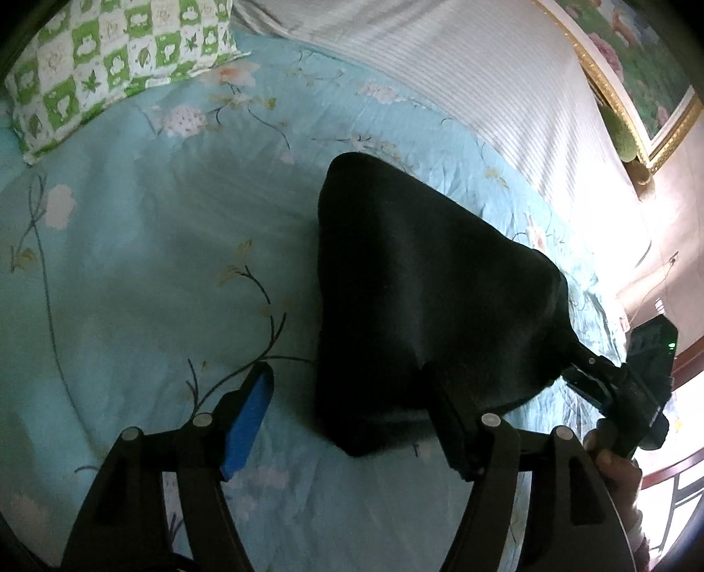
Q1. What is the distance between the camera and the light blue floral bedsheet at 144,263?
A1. 12.1cm.

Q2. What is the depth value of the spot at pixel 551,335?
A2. 17.3cm.

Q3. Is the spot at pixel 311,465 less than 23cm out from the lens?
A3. Yes.

